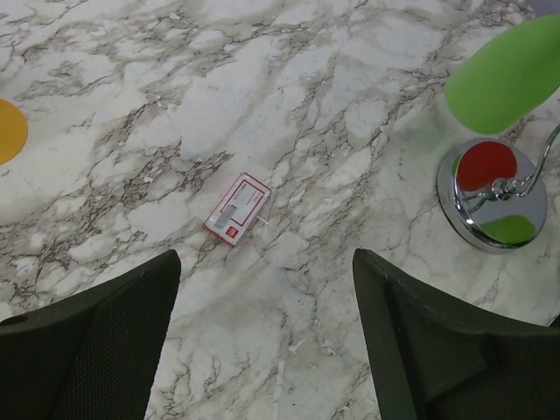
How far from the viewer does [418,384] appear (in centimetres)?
8.2

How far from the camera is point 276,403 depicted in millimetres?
320

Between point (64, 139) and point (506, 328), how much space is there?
0.389 meters

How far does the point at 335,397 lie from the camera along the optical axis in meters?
0.332

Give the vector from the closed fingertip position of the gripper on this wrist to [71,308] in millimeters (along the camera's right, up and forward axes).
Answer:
(-45, -4, -66)

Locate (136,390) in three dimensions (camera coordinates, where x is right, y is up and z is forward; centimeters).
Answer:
(-4.5, -5.4, 10.3)

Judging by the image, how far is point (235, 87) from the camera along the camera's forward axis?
393 mm

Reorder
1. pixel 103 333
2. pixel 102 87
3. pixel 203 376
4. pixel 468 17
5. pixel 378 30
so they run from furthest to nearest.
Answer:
pixel 468 17, pixel 378 30, pixel 102 87, pixel 203 376, pixel 103 333

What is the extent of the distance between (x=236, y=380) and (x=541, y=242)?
40.7cm

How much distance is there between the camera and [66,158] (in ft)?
1.094

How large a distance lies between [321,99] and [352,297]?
0.234 metres

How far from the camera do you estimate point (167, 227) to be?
0.338 m

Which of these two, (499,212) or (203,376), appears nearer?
(203,376)

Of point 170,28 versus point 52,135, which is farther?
point 170,28

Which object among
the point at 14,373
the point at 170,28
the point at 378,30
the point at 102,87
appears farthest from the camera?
the point at 378,30

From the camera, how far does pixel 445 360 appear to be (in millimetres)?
68

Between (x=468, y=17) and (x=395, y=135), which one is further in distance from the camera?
(x=468, y=17)

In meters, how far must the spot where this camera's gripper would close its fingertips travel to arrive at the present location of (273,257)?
0.206

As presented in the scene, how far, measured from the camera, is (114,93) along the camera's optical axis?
0.360 meters

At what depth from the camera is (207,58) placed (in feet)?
1.294

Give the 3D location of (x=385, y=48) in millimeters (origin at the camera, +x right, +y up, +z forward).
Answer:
(137, 222, 456)

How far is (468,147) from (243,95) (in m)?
0.282

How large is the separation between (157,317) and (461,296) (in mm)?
370

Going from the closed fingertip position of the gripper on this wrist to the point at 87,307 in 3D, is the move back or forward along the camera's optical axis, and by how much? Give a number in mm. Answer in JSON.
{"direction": "back", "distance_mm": 66}

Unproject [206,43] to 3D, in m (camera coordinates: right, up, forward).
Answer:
(-0.090, 0.200, 0.399)

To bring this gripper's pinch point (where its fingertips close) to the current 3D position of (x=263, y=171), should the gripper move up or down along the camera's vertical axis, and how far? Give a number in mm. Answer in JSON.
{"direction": "up", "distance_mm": 65}

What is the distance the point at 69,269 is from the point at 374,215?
0.312 m
